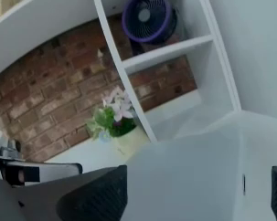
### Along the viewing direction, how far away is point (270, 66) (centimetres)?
26.0 cm.

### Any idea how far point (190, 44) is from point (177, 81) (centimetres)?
33.6 cm.

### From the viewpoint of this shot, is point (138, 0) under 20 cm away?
No.

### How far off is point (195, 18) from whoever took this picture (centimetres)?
35.3 cm.

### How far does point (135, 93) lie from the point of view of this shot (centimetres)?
65.4 cm.

